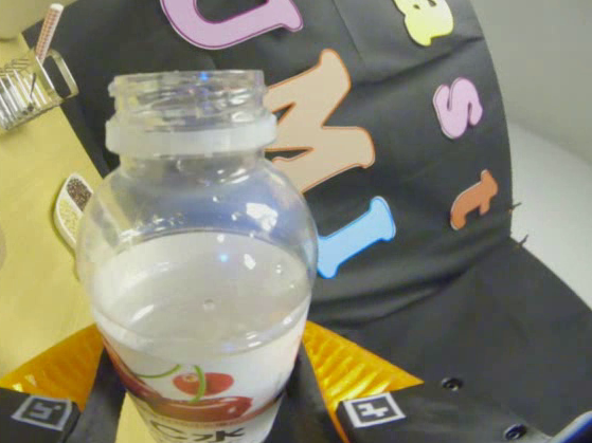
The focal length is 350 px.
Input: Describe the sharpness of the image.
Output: The image is somewhat soft and grainy, with fine details blurred.
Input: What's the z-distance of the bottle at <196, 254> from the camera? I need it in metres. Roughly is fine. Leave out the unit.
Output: 0.08
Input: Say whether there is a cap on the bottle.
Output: No, the bottle's mouth is open with no cap on it.
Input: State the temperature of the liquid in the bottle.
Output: Can't tell from the photo.
